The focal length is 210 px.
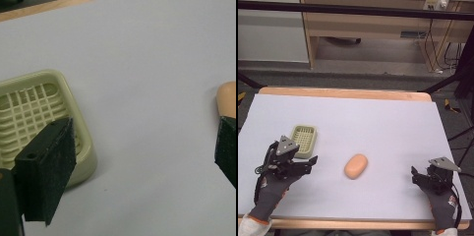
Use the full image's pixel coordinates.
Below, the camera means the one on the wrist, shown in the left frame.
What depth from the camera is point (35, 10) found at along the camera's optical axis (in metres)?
0.383

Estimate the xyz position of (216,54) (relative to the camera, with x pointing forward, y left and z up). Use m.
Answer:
(0.303, -0.143, 0.092)

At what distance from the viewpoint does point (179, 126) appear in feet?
0.748

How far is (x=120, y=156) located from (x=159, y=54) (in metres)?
0.169

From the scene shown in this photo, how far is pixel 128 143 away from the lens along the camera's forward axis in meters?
0.215

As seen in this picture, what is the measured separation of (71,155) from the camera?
0.094 m

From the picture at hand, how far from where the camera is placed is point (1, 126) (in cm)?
20.4

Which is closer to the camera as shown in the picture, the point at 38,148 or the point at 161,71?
the point at 38,148

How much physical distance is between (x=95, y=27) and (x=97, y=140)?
8.09 inches

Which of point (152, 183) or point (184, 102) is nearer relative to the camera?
point (152, 183)

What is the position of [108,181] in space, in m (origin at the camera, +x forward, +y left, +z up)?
(0.192, 0.008, -0.057)

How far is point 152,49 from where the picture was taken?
307 millimetres

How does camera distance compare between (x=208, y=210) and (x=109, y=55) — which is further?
(x=109, y=55)

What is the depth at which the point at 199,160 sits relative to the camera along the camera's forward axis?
0.667 ft

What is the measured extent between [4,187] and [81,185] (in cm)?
13.4

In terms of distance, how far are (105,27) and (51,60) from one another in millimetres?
107

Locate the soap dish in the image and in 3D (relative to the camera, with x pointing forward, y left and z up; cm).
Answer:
(22,115), at (21.4, 9.5, 0.2)

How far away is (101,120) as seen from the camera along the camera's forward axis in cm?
23.2
